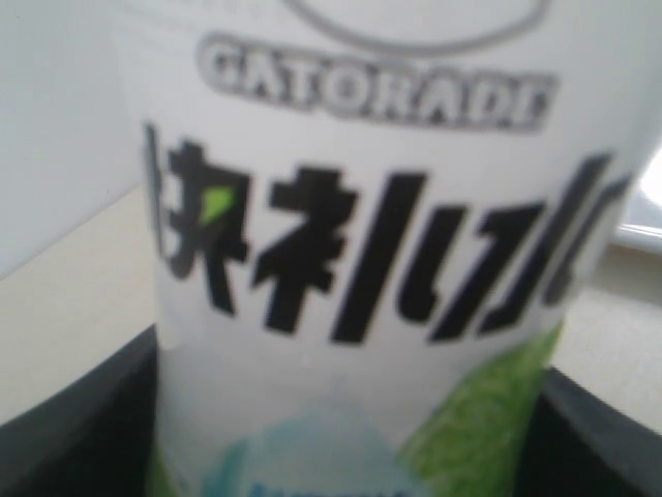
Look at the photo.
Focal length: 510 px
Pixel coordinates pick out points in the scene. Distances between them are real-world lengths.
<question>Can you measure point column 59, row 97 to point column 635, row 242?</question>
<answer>about 28.7 cm</answer>
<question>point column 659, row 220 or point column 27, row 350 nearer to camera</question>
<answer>point column 659, row 220</answer>
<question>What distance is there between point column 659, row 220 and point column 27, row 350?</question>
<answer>about 25.3 cm</answer>
